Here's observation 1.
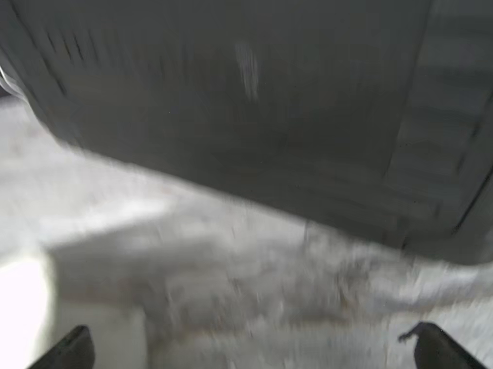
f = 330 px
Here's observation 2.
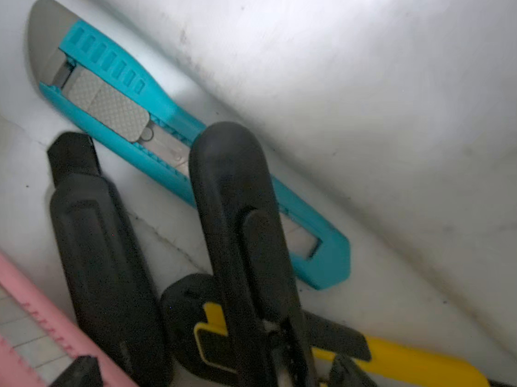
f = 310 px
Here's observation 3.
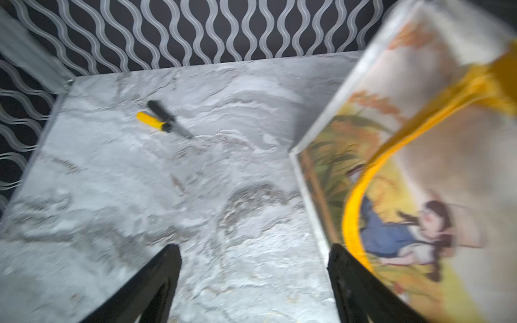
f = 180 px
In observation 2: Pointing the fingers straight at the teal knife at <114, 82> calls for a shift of 4.2 centimeters to the left and 7.1 centimeters up.
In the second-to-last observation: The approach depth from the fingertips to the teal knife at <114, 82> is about 7.4 centimeters.
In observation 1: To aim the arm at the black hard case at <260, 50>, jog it 0.1 centimeters to the left and 6.2 centimeters up.
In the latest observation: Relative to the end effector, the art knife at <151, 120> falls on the left.
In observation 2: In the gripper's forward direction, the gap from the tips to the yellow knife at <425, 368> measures 1.9 centimeters.
